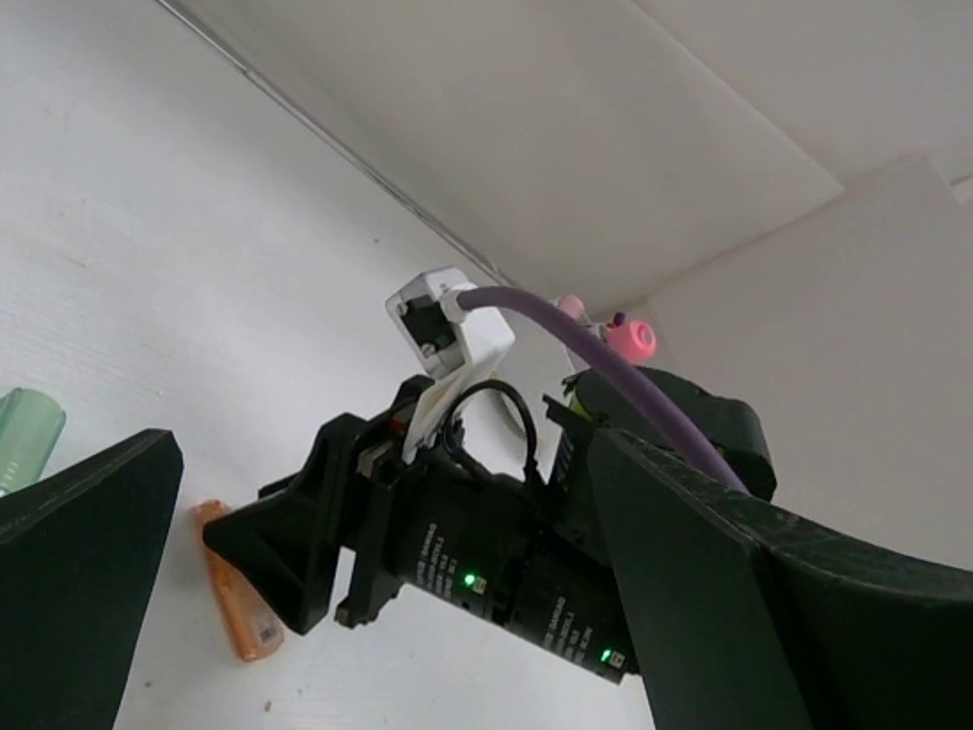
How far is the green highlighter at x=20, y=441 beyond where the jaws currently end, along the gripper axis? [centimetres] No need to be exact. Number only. 8
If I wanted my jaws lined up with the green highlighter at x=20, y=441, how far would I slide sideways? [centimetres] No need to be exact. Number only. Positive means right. -16
